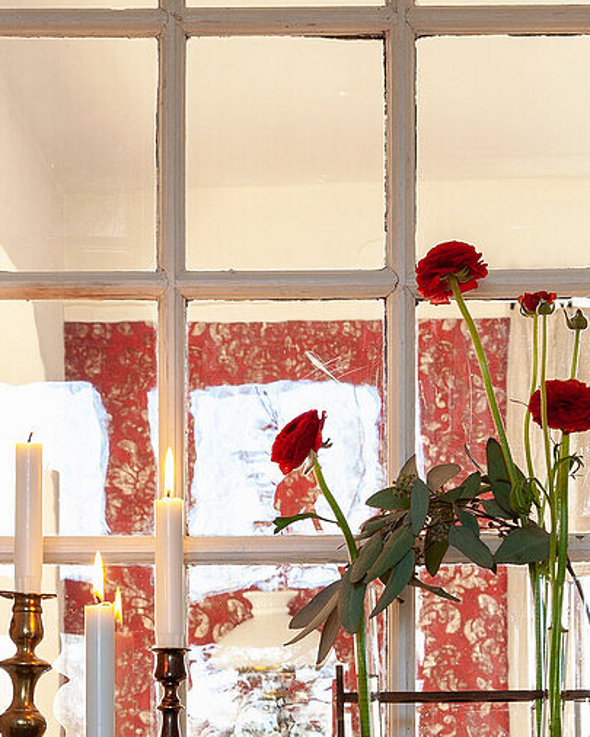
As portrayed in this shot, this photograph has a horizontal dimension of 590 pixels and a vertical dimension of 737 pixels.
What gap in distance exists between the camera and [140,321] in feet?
7.22

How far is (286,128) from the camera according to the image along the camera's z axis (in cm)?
220

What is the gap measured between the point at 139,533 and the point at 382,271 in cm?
42

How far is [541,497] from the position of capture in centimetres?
213

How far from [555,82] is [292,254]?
0.38m

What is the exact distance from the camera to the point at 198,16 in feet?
7.15

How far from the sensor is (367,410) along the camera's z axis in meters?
2.20

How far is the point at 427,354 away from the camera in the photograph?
7.21 ft

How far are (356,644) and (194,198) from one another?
0.55m

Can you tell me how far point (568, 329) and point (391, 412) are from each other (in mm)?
232

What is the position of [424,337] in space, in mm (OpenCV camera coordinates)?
(154, -37, 2198)

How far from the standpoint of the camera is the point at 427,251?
2.19 meters

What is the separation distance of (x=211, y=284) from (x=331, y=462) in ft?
0.83

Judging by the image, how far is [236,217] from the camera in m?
2.20

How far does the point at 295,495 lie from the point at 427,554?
21cm

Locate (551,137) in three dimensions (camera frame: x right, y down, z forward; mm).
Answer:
(307, -276, 2198)

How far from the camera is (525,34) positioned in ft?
7.21

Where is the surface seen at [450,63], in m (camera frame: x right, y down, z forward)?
(0.19, -0.37, 2.20)
